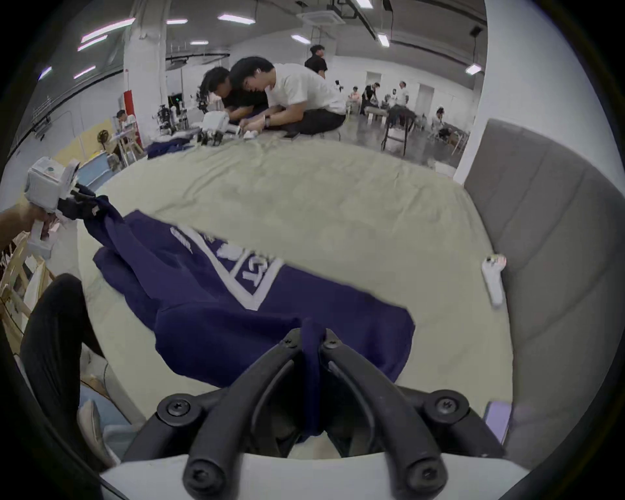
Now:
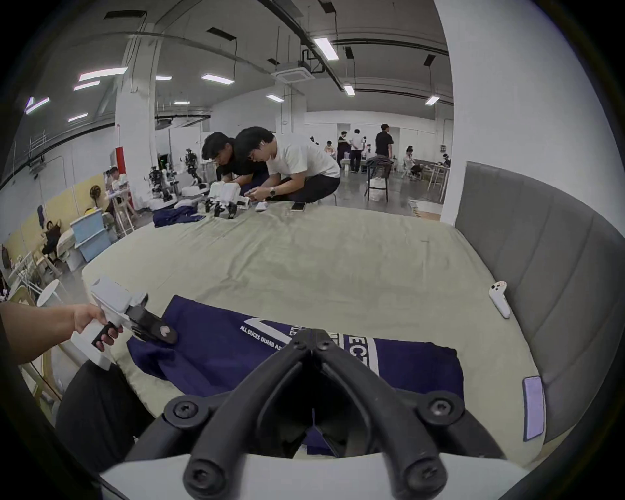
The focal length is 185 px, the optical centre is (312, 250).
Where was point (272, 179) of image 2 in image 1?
[270, 110]
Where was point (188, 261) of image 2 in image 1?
[160, 184]
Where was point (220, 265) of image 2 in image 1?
[183, 186]
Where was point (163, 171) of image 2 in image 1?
[173, 108]
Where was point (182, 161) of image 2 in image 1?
[192, 98]
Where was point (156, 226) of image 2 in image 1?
[149, 157]
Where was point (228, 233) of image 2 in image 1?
[206, 158]
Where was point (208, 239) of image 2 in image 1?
[186, 164]
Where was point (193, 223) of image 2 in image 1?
[180, 152]
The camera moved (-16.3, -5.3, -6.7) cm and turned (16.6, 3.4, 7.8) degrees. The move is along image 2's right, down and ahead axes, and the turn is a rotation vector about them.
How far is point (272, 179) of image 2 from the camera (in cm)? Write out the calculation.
In image 1: (270, 110)
Lens distortion: too large to triangulate
Estimated depth ≈ 130.6 cm
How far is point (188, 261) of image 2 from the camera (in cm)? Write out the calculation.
In image 1: (160, 184)
Lens distortion: too large to triangulate
Estimated depth ≈ 57.5 cm
